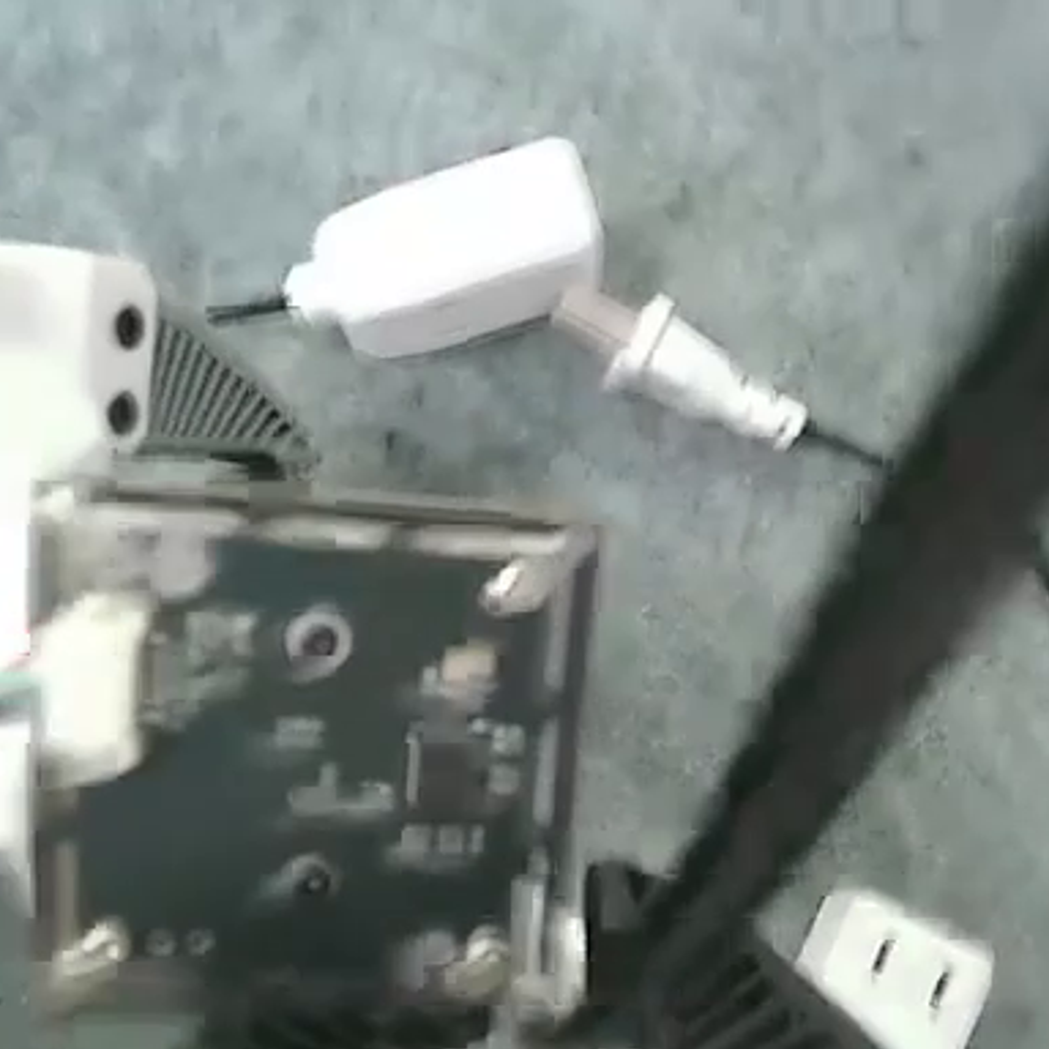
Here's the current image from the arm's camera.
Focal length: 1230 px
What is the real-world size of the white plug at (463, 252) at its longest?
2.4 inches.

